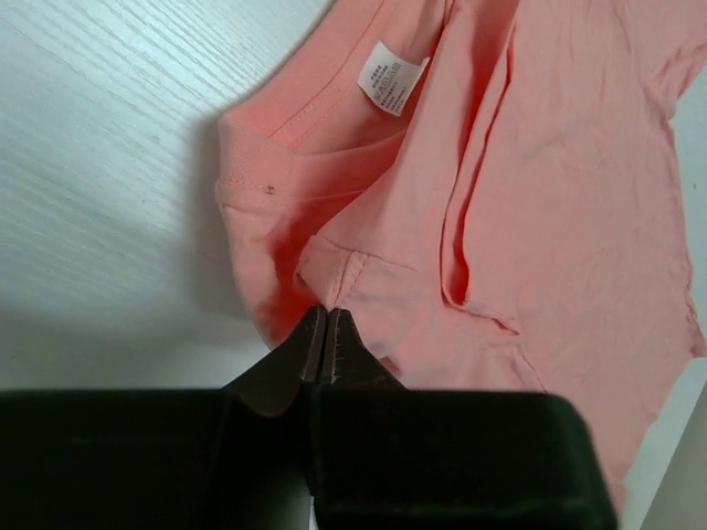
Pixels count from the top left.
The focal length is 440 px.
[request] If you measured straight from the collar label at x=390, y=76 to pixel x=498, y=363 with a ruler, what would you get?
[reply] 8.3 in
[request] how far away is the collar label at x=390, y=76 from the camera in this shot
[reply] 7.9 in
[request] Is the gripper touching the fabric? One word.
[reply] Yes
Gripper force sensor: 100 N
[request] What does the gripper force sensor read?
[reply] 100 N
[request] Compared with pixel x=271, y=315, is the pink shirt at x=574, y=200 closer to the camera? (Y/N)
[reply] N
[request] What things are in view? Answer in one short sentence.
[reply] A pink shirt with a white label lies on a pale surface, with a black gripper in front.
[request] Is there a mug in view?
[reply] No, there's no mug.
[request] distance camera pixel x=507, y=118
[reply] 9.9 in
